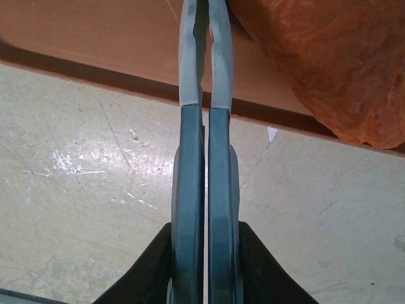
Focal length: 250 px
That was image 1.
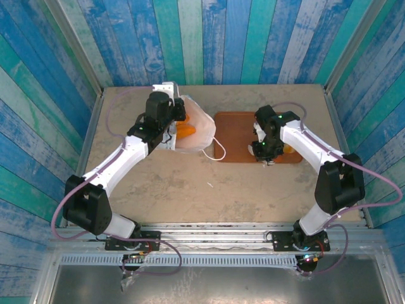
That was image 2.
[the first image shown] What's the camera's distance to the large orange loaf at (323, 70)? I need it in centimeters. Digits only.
11.1
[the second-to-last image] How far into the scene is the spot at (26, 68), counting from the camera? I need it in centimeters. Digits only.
15.9
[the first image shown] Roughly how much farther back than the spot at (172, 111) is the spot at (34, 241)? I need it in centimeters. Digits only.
6.4
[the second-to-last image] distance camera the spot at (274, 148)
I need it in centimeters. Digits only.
17.3
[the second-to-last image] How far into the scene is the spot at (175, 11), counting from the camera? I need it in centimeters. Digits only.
14.4
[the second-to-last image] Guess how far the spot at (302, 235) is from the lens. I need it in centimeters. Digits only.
19.9
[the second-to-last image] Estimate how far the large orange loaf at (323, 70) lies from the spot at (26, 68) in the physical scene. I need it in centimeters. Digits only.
17.6
